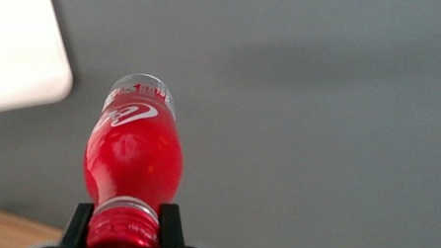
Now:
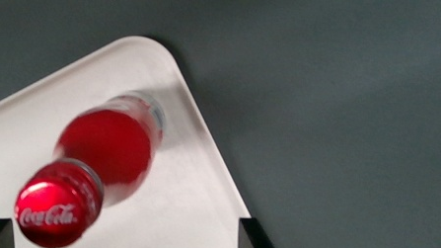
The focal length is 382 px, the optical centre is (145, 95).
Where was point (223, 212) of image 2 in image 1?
[43, 20]
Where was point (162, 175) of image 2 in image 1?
out of view
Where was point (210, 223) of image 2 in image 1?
[34, 25]
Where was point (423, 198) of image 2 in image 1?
[165, 41]
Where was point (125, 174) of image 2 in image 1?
moved
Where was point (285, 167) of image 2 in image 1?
[87, 1]
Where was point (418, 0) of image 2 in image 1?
out of view
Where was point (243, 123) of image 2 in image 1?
out of view
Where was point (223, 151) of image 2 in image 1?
out of view
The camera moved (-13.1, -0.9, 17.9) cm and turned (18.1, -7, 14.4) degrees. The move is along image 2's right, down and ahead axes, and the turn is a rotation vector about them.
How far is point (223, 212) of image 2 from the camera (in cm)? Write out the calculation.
Match in image 1: (43, 20)
Lens distortion: small
With the camera's turn undone = (43, 20) rotated by (-18.1, 7, -14.4) degrees = (92, 162)
Parallax in x = 92 - 223 = -131 px
Pixels from centre = 92 - 145 = -53 px
Depth = (focal length × move right - pixels from centre × move ahead) / parallax = (382 × (-13.1) - (-53) × 17.9) / (-131) = (-5004.2 - (-948.7)) / (-131) = -4055.5 / (-131) = 31.0 cm
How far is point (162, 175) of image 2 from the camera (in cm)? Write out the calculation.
Match in image 1: out of view, so can't triangulate
Depth ≈ 30.6 cm
